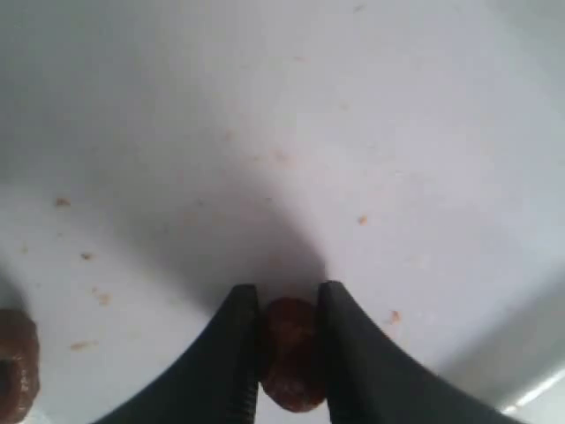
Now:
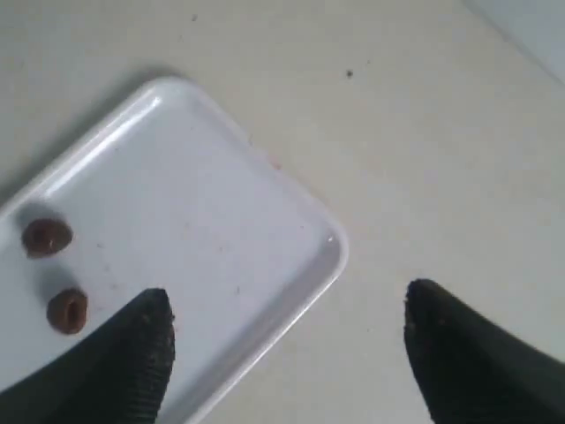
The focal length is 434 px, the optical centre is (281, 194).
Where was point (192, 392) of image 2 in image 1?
out of view
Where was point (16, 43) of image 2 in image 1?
out of view
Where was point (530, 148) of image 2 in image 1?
out of view
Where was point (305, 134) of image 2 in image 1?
out of view
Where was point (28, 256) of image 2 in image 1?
out of view
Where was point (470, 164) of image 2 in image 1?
out of view
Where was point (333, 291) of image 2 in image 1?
out of view
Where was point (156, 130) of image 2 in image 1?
out of view
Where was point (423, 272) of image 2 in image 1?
out of view
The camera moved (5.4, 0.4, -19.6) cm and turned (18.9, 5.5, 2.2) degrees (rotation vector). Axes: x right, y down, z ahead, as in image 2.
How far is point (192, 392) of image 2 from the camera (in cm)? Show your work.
Match in image 1: out of view, so can't triangulate
Depth by eye ≈ 29.7 cm
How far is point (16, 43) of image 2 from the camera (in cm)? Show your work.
Match in image 1: out of view, so can't triangulate
Depth by eye ≈ 31.2 cm
